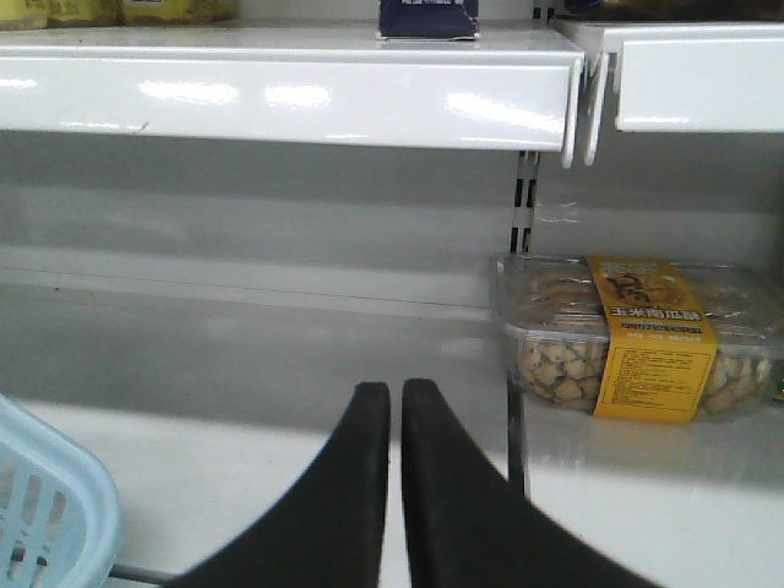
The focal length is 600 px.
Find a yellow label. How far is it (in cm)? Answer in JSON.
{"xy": [663, 339], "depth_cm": 43.5}
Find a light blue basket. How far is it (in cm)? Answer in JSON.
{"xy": [50, 499], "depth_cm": 33.7}
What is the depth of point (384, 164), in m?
0.59
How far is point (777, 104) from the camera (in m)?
0.18
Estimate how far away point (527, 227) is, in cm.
59.1
